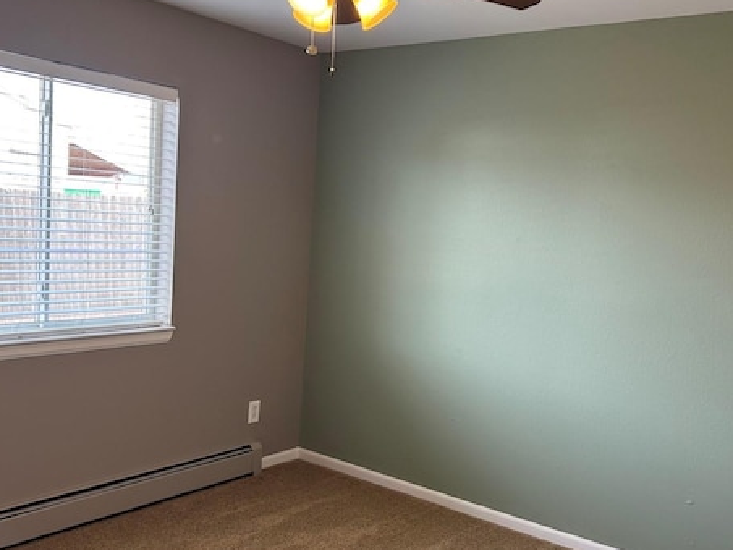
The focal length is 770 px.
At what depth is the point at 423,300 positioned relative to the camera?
383 cm

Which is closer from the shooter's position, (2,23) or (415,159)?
(2,23)

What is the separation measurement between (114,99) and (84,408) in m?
1.32

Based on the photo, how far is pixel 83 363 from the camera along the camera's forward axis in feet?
10.7

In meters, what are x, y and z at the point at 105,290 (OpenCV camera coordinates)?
(-1.14, 0.07, 3.37)

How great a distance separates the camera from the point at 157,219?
3545 mm

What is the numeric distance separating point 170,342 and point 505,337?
1.55 m

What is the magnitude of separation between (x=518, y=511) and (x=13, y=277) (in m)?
2.40

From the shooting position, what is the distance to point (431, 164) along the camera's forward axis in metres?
3.77

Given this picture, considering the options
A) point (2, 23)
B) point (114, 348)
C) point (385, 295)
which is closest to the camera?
point (2, 23)

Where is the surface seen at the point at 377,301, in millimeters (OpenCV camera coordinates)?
(58, 139, 3995)

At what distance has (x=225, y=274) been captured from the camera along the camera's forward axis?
380 centimetres

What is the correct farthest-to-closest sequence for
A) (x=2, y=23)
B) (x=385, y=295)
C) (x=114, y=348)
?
(x=385, y=295) → (x=114, y=348) → (x=2, y=23)

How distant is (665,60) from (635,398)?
137 cm

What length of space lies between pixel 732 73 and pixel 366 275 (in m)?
1.92

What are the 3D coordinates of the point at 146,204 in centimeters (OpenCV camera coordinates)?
(-100, -32, 349)

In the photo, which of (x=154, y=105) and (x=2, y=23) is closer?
(x=2, y=23)

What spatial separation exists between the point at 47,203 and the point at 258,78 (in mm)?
1245

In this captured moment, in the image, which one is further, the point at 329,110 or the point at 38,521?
the point at 329,110

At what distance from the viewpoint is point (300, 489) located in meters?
3.85

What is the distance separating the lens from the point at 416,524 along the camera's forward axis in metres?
3.51

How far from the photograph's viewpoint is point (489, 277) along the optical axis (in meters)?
3.59

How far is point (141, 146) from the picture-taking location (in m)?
3.44
